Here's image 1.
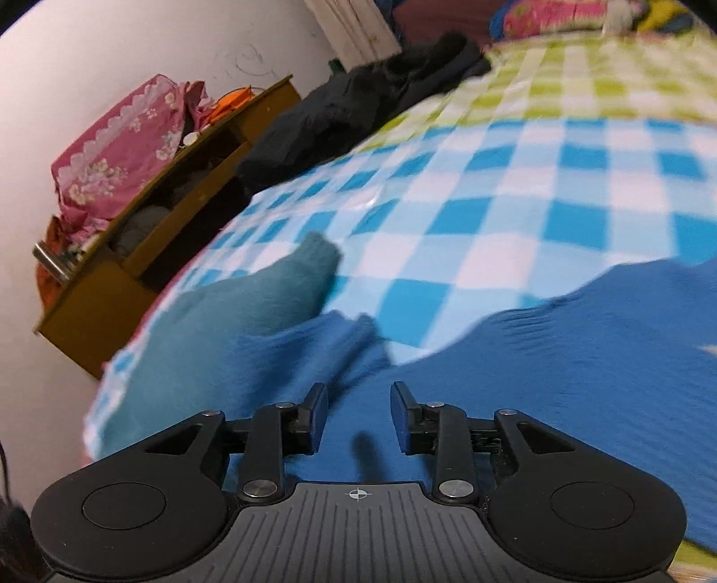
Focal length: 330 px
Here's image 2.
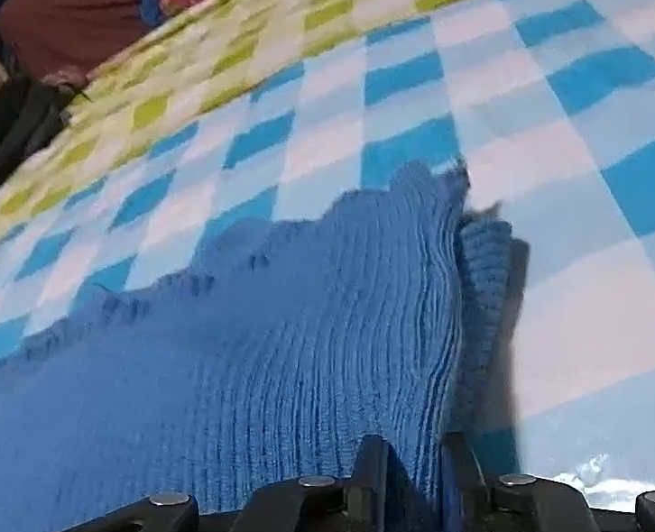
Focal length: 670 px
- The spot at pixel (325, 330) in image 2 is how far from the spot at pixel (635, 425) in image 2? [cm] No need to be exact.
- Estimated: 9 cm.
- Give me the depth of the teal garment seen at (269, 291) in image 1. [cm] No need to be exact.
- Somewhere near 28 cm.
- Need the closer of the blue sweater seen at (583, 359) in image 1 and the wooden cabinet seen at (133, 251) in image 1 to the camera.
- The blue sweater is nearer.
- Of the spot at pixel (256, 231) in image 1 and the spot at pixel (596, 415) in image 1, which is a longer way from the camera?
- My answer is the spot at pixel (256, 231) in image 1.
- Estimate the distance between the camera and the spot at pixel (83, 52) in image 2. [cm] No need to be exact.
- Roughly 218 cm from the viewpoint.
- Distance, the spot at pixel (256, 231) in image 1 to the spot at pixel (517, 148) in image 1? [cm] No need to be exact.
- My estimate is 46 cm.
